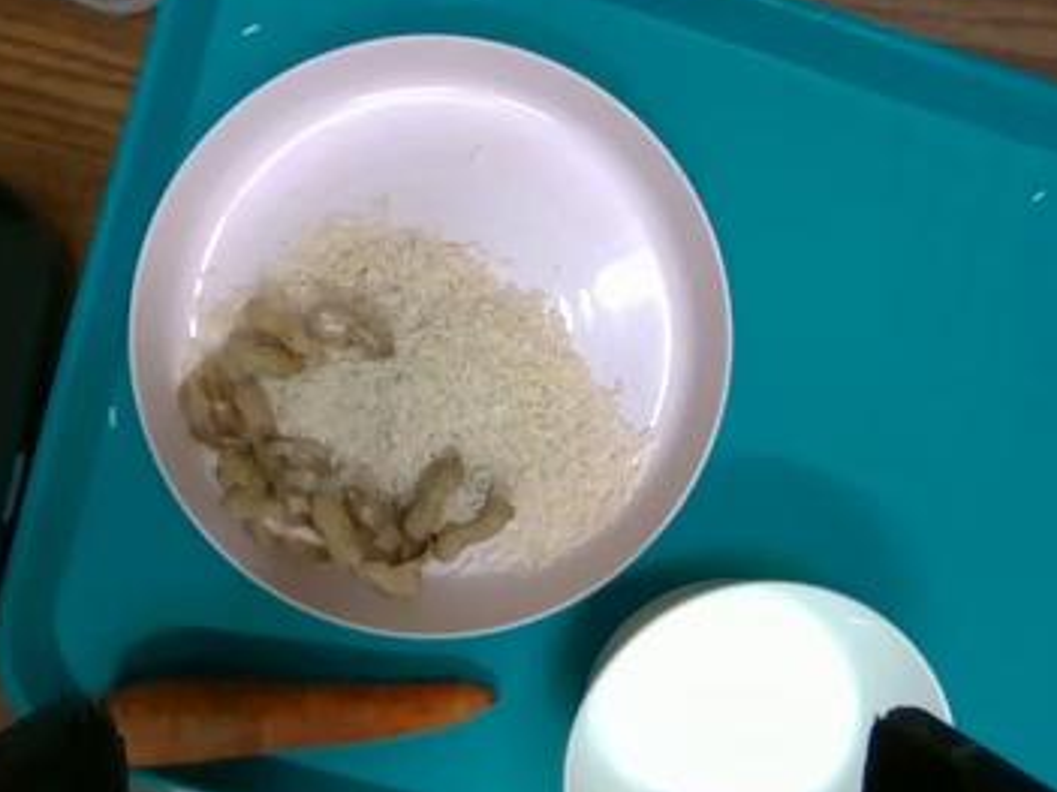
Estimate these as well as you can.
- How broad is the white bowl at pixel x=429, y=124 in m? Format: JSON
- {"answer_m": 0.186}
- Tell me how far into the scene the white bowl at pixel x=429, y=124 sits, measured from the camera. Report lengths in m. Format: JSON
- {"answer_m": 0.310}
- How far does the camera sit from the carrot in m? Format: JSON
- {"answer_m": 0.300}
